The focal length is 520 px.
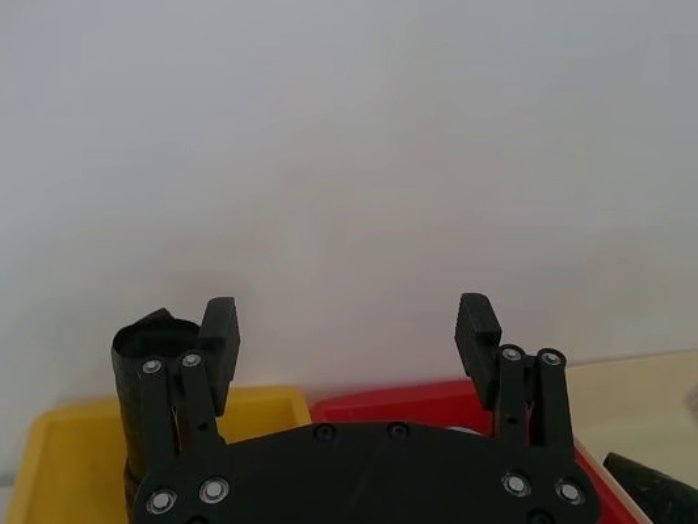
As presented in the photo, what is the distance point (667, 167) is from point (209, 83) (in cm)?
33.4

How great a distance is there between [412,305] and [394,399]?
8.0 cm

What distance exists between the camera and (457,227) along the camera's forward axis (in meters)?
0.36

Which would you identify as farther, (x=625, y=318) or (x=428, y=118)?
(x=625, y=318)

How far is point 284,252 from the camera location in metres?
0.33

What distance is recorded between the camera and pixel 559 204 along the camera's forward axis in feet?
1.23

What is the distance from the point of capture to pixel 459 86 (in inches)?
12.45

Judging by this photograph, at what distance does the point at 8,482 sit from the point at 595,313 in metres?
0.49

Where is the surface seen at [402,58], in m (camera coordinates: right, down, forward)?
(0.031, -0.118, 0.300)

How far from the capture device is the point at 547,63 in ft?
1.07

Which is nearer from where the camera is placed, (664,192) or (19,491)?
(19,491)

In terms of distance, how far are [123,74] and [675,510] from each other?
18.60 inches

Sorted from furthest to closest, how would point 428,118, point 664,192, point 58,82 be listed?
point 664,192 > point 428,118 > point 58,82

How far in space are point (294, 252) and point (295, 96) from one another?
0.315 feet

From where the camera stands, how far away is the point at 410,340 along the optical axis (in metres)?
0.39

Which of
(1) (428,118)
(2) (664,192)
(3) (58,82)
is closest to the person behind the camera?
(3) (58,82)

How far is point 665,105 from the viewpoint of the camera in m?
0.36

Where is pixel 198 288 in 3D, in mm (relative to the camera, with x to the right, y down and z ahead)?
(-98, 17, 335)

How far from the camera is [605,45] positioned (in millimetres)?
331

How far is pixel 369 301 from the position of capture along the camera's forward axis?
1.179 feet

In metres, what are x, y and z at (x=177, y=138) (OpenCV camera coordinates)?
(-0.098, -0.070, 0.292)

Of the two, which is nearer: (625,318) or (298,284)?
(298,284)

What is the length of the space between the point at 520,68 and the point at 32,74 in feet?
0.92
